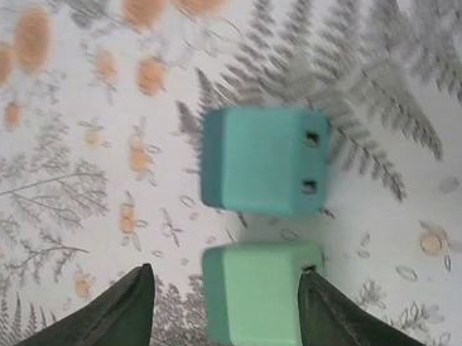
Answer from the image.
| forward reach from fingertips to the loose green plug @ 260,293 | 1.9cm |
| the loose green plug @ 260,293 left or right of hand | Right |
